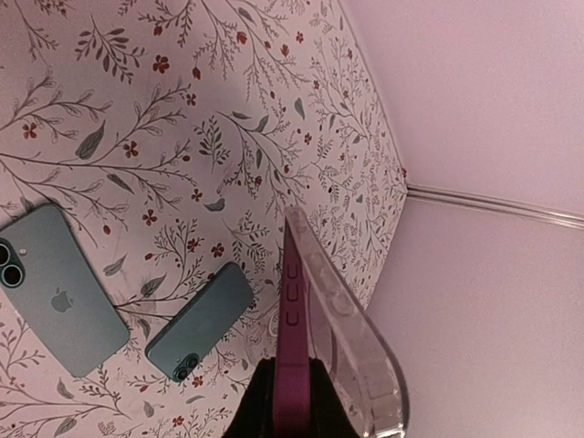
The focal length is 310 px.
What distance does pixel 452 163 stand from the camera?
0.715 metres

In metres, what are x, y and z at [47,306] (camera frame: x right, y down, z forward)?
(-0.189, 0.072, 0.187)

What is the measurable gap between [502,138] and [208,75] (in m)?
0.607

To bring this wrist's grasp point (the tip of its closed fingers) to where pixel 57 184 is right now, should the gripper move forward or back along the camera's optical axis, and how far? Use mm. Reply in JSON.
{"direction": "forward", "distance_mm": 92}

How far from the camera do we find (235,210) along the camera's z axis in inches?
13.40

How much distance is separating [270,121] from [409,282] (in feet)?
2.020

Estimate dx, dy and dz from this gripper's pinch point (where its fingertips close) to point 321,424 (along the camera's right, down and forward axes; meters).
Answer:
(0.007, -0.005, -0.035)

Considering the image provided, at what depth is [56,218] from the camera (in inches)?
7.28

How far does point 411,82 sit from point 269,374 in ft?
2.015

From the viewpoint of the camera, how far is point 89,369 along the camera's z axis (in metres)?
0.219

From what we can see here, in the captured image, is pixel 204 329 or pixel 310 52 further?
pixel 310 52

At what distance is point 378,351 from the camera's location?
0.095 metres

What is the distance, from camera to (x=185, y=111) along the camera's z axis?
0.265 meters

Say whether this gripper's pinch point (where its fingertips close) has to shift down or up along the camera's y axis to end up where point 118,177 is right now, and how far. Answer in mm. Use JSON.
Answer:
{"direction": "up", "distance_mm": 82}

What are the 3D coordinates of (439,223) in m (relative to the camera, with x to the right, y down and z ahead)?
(0.429, 0.024, 0.819)

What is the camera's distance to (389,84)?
0.581 meters

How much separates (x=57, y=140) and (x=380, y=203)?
0.639 m

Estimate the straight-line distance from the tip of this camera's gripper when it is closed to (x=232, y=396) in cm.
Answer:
36.9

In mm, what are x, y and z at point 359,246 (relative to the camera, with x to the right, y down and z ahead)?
(148, 67, 636)

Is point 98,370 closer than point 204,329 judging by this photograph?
Yes

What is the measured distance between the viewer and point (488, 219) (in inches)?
29.54

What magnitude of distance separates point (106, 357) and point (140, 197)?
5.97 inches

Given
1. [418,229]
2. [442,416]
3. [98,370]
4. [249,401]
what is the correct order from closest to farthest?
[249,401] → [98,370] → [442,416] → [418,229]

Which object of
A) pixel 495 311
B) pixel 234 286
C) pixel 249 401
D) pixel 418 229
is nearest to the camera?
pixel 249 401

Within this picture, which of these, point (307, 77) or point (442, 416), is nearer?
point (307, 77)

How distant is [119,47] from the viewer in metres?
0.200

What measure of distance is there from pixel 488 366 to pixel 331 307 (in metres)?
0.735
